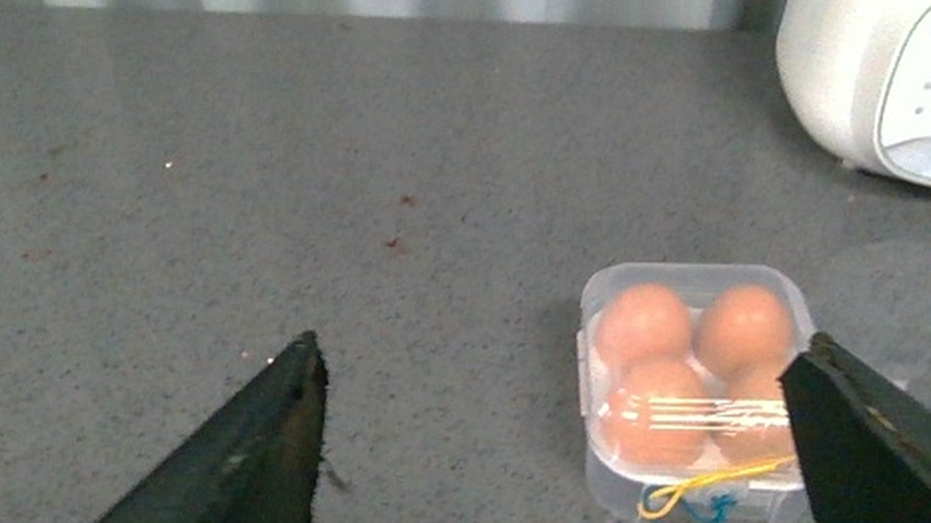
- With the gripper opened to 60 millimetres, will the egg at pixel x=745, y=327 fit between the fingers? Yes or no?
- Yes.
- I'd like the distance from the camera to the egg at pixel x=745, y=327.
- Maybe 0.345 metres.
